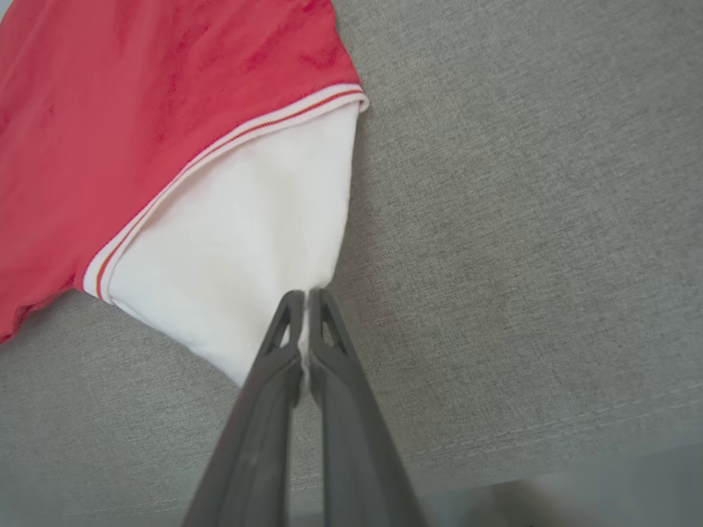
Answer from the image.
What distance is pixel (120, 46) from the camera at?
20.2 cm

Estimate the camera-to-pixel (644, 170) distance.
13.2 cm

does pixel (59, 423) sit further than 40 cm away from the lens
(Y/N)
N

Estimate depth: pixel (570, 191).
13.8 cm

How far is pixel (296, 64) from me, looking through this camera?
17.2 cm

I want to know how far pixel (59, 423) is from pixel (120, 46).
22.5 cm

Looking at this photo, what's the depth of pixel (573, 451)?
13.8 cm

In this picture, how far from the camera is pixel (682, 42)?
13.5 cm

